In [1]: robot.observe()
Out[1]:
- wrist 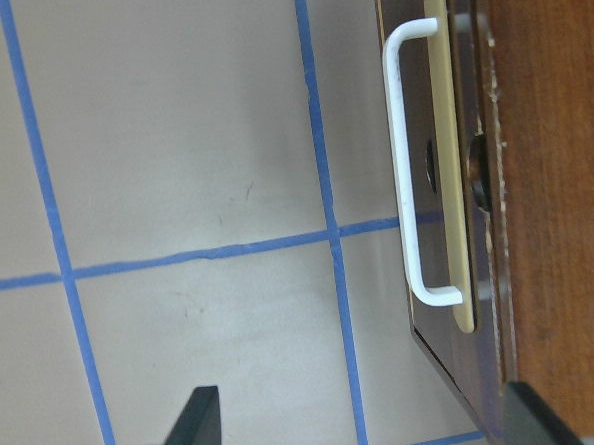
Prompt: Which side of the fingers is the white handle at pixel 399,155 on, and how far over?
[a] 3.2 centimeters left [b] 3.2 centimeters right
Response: [b] 3.2 centimeters right

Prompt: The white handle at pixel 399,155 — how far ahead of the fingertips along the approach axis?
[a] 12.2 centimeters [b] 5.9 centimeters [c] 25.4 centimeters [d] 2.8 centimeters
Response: [a] 12.2 centimeters

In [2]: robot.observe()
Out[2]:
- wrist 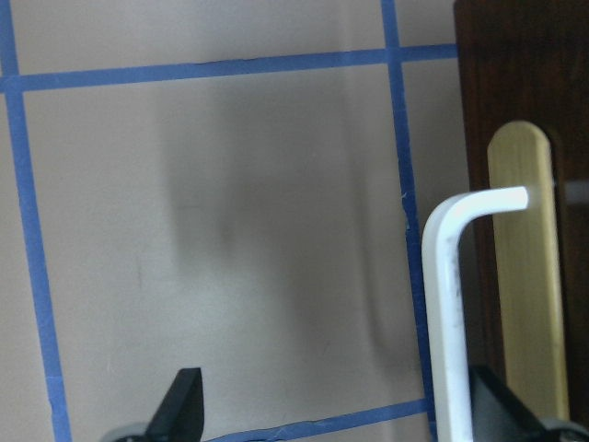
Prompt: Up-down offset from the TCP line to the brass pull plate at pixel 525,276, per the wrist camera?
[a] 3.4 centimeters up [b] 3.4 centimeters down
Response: [a] 3.4 centimeters up

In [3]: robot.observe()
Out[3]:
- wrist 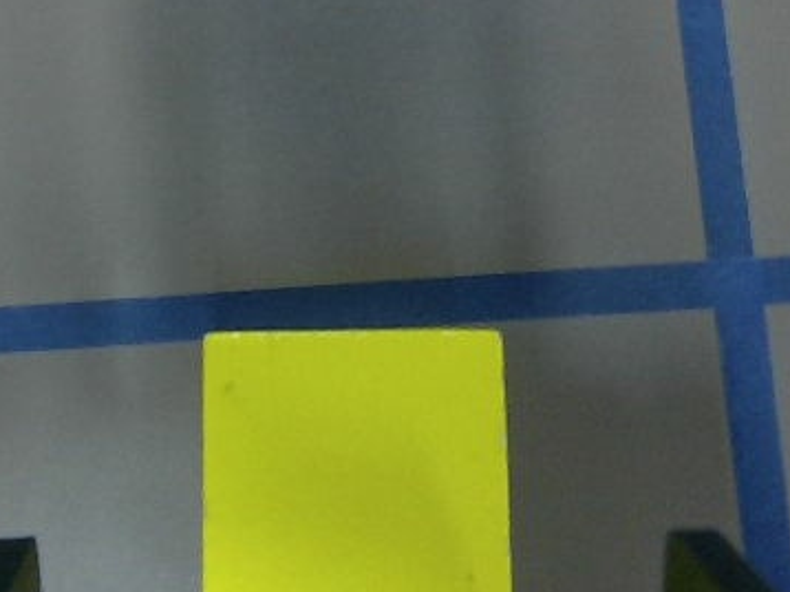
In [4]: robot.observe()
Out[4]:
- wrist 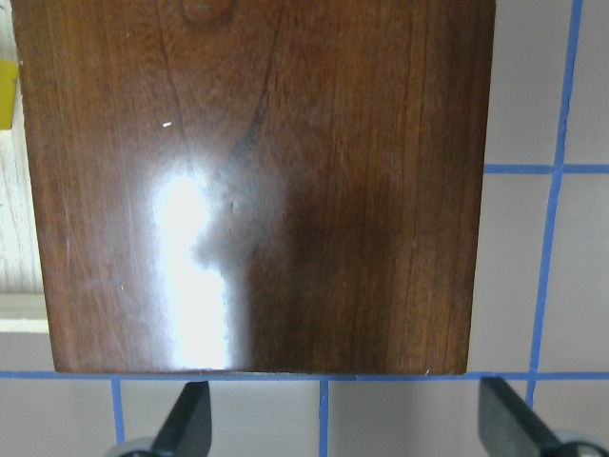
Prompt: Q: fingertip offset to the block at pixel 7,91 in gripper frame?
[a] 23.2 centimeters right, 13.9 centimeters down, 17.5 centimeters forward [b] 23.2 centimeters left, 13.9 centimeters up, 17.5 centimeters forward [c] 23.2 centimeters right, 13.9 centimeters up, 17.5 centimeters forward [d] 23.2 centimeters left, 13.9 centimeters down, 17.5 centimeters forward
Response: [b] 23.2 centimeters left, 13.9 centimeters up, 17.5 centimeters forward

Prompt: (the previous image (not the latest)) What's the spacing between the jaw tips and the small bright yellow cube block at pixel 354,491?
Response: 1.1 centimeters

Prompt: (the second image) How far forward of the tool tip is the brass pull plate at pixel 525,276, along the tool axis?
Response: 1.7 centimeters

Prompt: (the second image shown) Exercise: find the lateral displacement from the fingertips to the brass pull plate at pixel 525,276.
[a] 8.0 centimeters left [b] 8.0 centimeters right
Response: [b] 8.0 centimeters right

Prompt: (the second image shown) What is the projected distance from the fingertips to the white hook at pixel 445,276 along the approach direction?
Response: 0.8 centimeters

